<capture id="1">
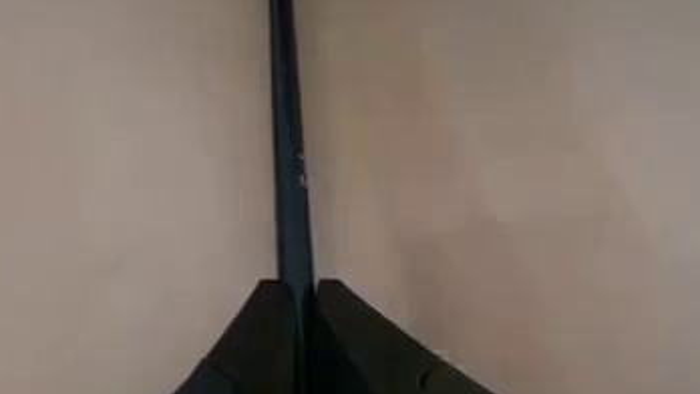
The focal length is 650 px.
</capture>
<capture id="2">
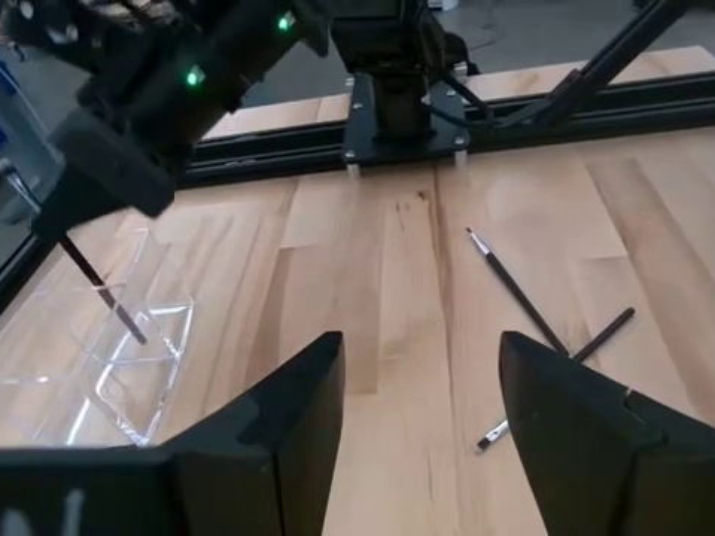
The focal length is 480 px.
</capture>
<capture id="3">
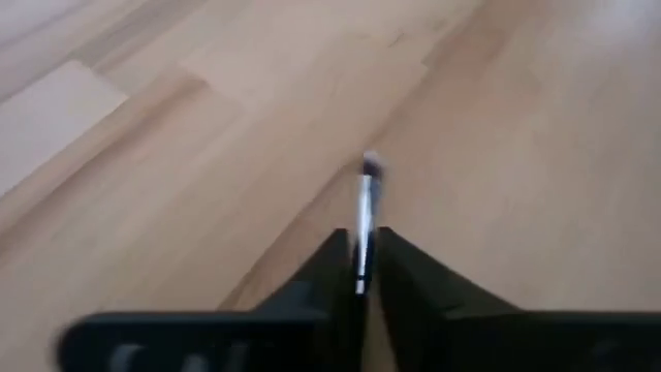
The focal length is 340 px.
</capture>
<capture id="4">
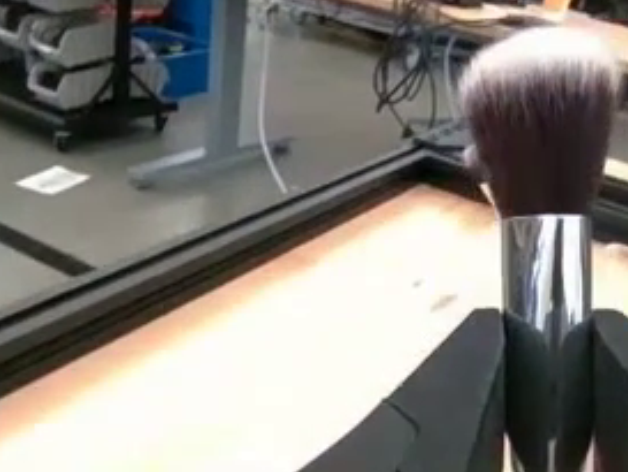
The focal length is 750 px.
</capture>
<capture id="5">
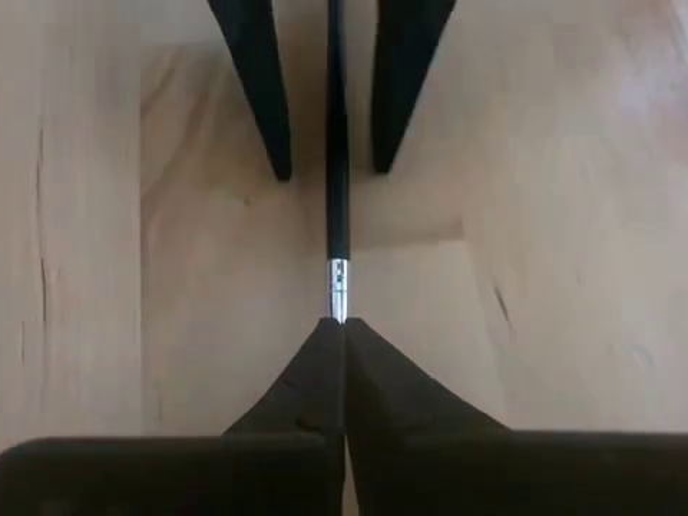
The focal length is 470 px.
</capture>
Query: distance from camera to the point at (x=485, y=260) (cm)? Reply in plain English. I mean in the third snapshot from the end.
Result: Looks like 8.8 cm.
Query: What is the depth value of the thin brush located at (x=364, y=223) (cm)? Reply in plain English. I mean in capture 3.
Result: It's about 9.5 cm away.
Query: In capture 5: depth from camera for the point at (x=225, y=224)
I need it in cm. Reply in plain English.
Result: The point at (x=225, y=224) sits about 13.1 cm away.
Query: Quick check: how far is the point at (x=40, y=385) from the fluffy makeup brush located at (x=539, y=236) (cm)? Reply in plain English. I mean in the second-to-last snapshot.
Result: They're about 21.7 cm apart.
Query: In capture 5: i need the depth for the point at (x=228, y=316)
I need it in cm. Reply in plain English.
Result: Depth: 12.3 cm.
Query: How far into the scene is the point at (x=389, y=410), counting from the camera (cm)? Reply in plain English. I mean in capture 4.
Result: Somewhere near 7.4 cm.
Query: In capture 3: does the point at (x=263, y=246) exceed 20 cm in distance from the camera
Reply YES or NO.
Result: NO
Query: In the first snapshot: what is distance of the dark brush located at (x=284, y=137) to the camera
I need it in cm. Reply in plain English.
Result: Approximately 11.3 cm.
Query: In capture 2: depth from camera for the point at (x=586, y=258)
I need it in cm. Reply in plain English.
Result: It's about 34.9 cm away.
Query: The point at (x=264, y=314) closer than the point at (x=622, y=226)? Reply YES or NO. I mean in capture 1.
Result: YES
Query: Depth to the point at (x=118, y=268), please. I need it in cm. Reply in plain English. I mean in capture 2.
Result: The point at (x=118, y=268) sits about 44.9 cm away.
